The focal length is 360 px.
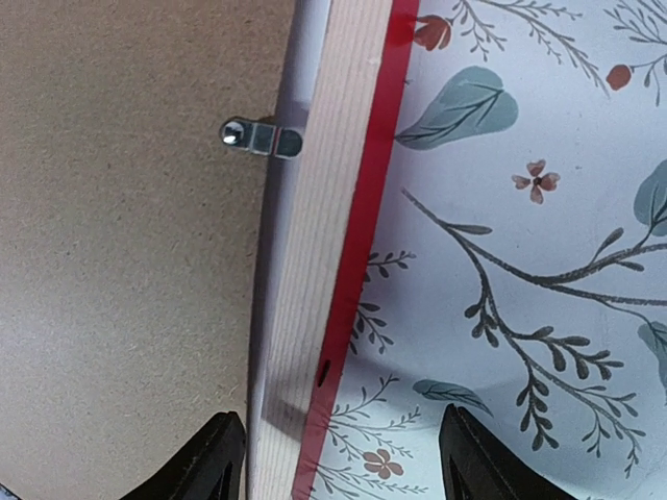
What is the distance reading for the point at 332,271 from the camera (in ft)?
0.316

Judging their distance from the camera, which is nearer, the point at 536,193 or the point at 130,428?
the point at 536,193

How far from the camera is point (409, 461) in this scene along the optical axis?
4.03 inches

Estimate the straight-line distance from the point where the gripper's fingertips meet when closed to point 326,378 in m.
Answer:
0.017

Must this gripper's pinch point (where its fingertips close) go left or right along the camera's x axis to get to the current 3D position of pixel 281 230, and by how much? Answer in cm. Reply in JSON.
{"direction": "left", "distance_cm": 1.8}

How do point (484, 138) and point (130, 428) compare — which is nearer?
point (484, 138)

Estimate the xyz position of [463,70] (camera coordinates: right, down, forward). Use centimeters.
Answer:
(3.4, -4.7, 8.2)

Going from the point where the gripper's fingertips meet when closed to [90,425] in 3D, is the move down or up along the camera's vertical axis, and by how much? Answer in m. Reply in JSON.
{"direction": "down", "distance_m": 0.041}

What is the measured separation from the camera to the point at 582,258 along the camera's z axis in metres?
0.075

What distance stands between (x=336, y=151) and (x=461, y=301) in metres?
0.052

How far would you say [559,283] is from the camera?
7.8cm

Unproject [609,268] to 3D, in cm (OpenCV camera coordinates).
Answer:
(6.9, 0.5, 7.1)

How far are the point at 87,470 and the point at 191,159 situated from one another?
0.643 ft

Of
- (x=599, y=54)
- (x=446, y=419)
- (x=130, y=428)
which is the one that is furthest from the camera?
(x=130, y=428)

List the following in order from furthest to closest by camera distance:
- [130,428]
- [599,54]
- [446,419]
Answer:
1. [130,428]
2. [446,419]
3. [599,54]

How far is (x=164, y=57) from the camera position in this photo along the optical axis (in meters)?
0.111

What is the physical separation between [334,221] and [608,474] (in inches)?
4.61

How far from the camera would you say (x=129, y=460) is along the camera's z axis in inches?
5.65

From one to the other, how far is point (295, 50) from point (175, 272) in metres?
0.088

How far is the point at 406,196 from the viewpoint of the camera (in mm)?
94

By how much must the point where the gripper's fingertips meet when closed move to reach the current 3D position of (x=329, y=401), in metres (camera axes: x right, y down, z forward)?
(-0.003, -0.002, 0.017)

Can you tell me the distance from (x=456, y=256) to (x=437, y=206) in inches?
0.56

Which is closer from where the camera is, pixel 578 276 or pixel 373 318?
pixel 578 276

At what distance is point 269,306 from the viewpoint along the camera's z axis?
115 millimetres

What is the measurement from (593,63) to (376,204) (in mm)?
72

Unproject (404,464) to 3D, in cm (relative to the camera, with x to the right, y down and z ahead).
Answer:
(2.3, 7.2, 10.3)

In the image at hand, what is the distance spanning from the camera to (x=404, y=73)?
0.292 feet
